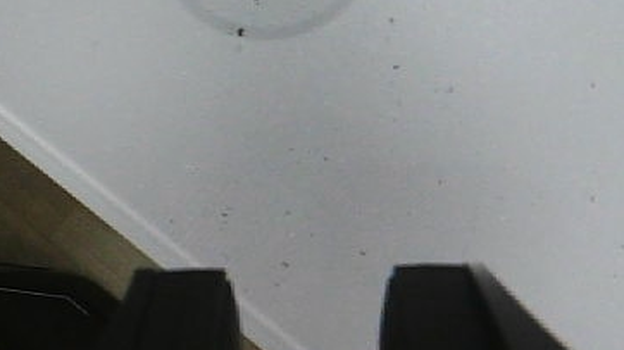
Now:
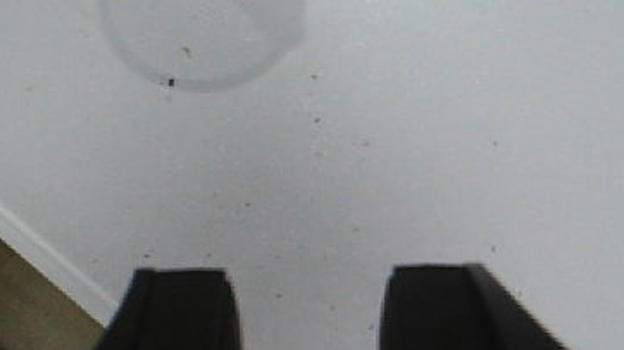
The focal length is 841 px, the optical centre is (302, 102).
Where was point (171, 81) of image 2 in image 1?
[240, 31]
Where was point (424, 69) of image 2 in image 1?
[510, 7]
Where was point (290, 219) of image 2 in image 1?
[369, 172]
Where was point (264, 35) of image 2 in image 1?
out of view
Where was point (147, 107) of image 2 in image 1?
[216, 58]
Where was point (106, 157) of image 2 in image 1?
[176, 112]
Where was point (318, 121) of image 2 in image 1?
[395, 67]
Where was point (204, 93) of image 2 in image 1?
[274, 42]
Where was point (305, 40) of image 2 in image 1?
out of view
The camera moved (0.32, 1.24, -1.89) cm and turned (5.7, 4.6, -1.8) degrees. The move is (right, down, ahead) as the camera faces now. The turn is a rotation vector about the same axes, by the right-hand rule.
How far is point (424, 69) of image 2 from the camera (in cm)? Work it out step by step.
In image 1: (510, 7)
Lens distortion: small
Corrected for the turn = (510, 7) rotated by (-5.7, -4.6, 1.8) degrees = (440, 97)
Parallax in y = 97 − 69 = 28 px
Pixels from centre = 97 − 102 = -5 px
Depth = (focal length × move down − pixels from centre × move ahead) ÷ parallax = (841 × 1.24 − (-5) × (-1.89)) ÷ 28 = (1042.84 − 9.45) ÷ 28 = 1033.39 ÷ 28 = 36.9 cm
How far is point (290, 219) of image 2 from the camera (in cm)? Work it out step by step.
In image 1: (369, 172)
Lens distortion: small
Corrected for the turn = (369, 172) rotated by (-5.7, -4.6, 1.8) degrees = (298, 258)
Parallax in y = 258 − 219 = 39 px
Pixels from centre = 258 − 102 = 156 px
Depth = (focal length × move down − pixels from centre × move ahead) ÷ parallax = (841 × 1.24 − 156 × (-1.89)) ÷ 39 = (1042.84 − (-294.84)) ÷ 39 = 1337.68 ÷ 39 = 34.3 cm
